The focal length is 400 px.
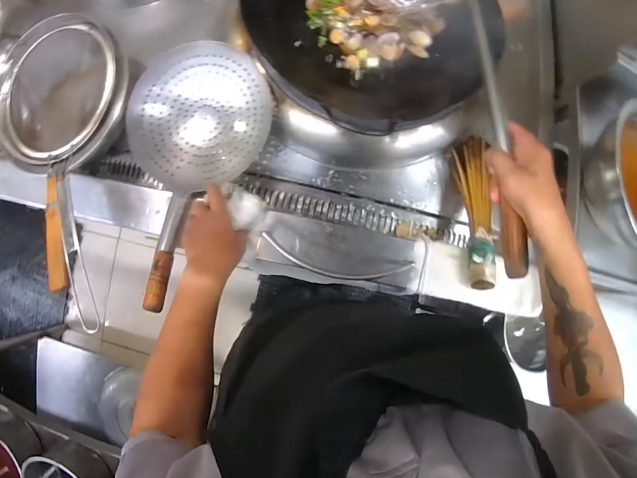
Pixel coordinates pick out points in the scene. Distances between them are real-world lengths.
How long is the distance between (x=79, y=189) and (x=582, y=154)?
96.0 centimetres

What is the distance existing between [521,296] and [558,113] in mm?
414

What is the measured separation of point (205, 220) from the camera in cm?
57.1

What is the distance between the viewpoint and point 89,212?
638 millimetres

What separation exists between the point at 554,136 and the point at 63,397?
1640 mm

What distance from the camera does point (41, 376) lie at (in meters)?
1.11

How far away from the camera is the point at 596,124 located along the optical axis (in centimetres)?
63.7

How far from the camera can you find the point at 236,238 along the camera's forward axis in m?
0.59

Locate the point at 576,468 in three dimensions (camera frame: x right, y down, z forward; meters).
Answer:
(0.170, 0.151, 0.186)

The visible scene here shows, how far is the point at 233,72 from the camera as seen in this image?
0.64 meters

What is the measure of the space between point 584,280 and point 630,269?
48.3 cm

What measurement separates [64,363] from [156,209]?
2.951ft

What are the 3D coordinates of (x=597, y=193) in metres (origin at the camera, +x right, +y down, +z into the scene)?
(0.505, -0.085, 0.582)

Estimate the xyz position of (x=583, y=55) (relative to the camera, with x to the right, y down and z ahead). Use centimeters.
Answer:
(55.6, -39.0, 62.6)

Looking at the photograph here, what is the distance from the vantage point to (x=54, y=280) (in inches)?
19.57

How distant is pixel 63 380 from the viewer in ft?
3.62

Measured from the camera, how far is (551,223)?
13.84 inches

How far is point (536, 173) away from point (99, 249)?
1.49 meters
